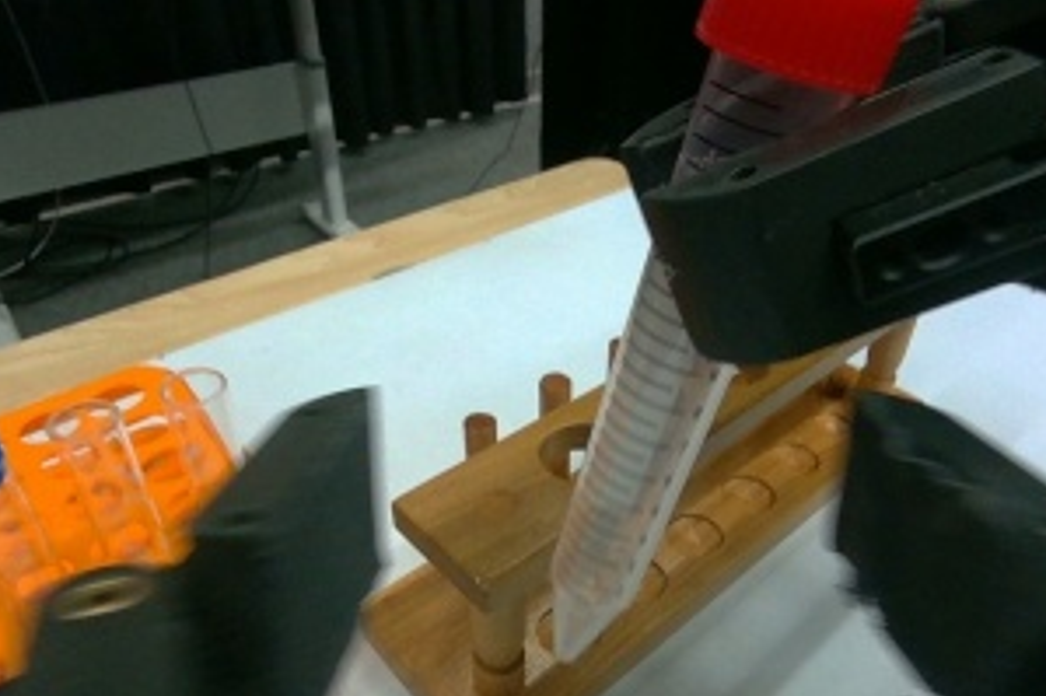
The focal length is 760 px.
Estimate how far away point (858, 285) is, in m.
0.08
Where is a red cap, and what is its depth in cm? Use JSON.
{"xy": [820, 40], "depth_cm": 7.9}
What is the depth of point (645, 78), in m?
1.30
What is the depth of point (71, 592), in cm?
6.4
